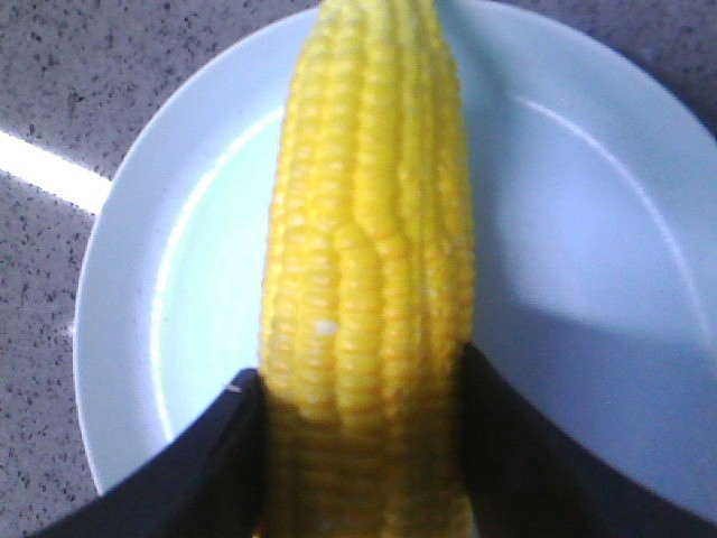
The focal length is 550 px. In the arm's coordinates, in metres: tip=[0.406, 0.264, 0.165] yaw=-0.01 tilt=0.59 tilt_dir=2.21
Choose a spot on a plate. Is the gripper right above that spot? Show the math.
Plate: pixel (583, 223)
Going straight down, the gripper lands at: (369, 407)
Gap right in the image: about 0.044 m
Gap up in the image: about 0.040 m
Image right, in the arm's axes = (cos(yaw), sin(yaw)) = (cos(-0.01), sin(-0.01)) = (1.000, -0.010)
Image up, in the arm's axes = (-sin(yaw), cos(yaw)) = (0.010, 1.000)
Move = gap right * image right + gap up * image up = 0.044 * (1.000, -0.010) + 0.040 * (0.010, 1.000) = (0.044, 0.040) m
Target = tip + move = (0.406, 0.264) + (0.044, 0.040) = (0.450, 0.304) m
Length of the move = sqrt(0.044^2 + 0.040^2) = 0.059 m
Lined up (within 0.02 m)? 0.059 >= 0.02, so no
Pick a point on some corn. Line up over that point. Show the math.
Corn: pixel (370, 246)
Going straight down, the gripper lands at: (369, 407)
Gap right in the image: about 0.007 m
Gap up in the image: about 0.033 m
Image right, in the arm's axes = (cos(yaw), sin(yaw)) = (cos(-0.01), sin(-0.01)) = (1.000, -0.010)
Image up, in the arm's axes = (-sin(yaw), cos(yaw)) = (0.010, 1.000)
Move = gap right * image right + gap up * image up = 0.007 * (1.000, -0.010) + 0.033 * (0.010, 1.000) = (0.007, 0.033) m
Target = tip + move = (0.406, 0.264) + (0.007, 0.033) = (0.413, 0.297) m
Length of the move = sqrt(0.007^2 + 0.033^2) = 0.034 m
Lined up to begin with (within 0.02 m)? 0.034 >= 0.02, so no
